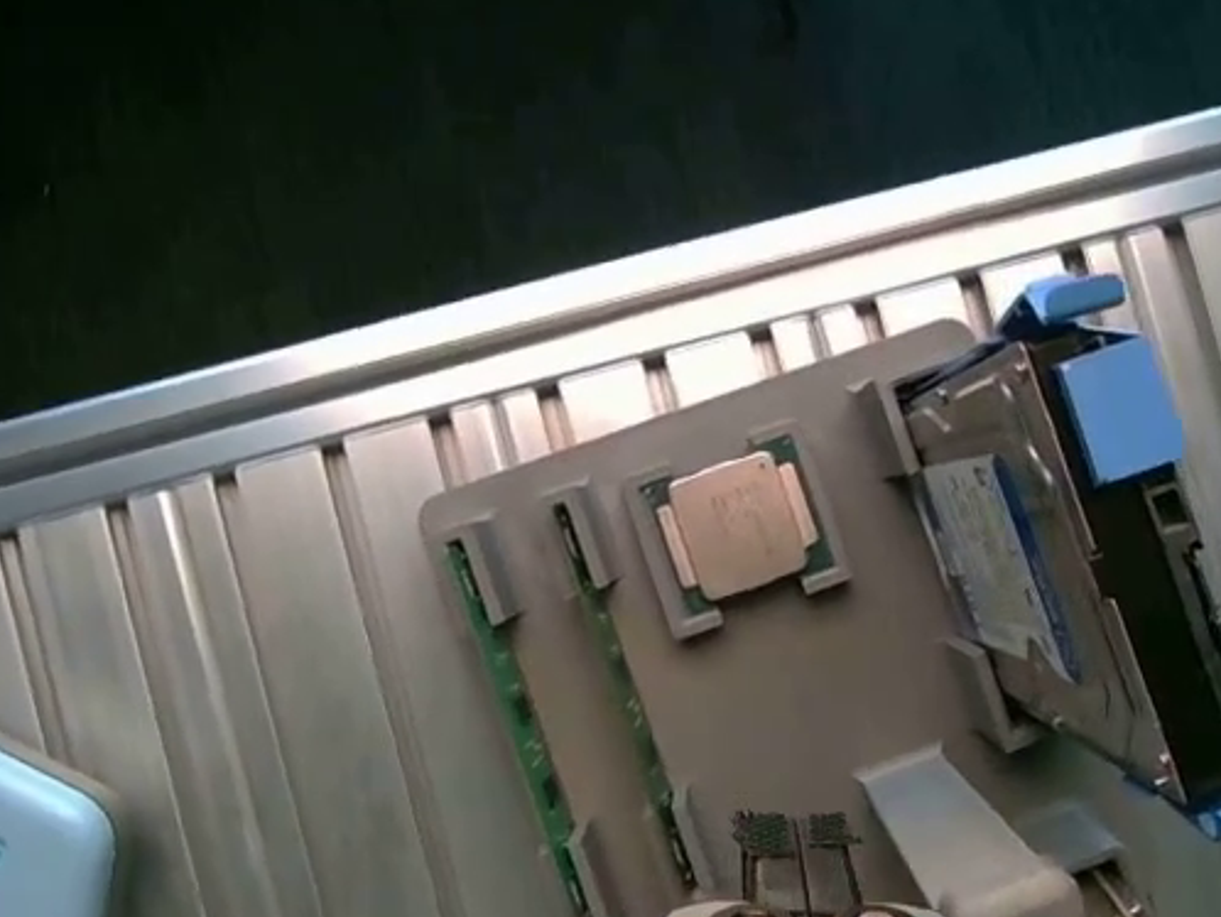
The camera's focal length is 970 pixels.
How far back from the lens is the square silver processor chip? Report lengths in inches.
About 12.9 inches
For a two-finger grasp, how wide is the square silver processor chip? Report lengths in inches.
About 1.7 inches
